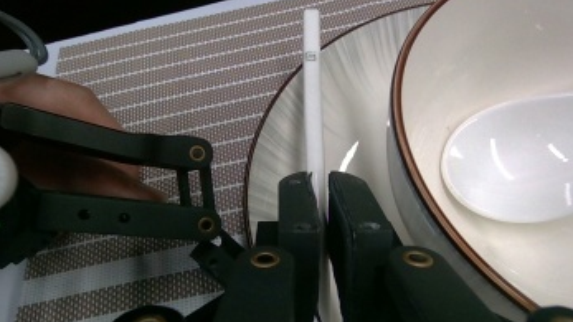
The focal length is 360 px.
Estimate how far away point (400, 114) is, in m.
0.084
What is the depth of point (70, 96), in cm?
13.7
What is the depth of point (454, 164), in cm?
12.8
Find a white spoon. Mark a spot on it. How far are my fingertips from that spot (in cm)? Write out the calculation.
Where the fingertips would meet: at (318, 202), depth ≈ 11.2 cm
White spoon: at (542, 154), depth ≈ 11.7 cm
Forward = object depth - fingertip depth = 11.7 - 11.2 = 0.5 cm
Right of the fingertips ≈ 7.4 cm
Down from the fingertips ≈ -1.5 cm
Total distance = sqrt(forward^2 + right^2 + down^2) = sqrt(0.5^2 + 7.4^2 + (-1.5)^2) = 7.6 cm
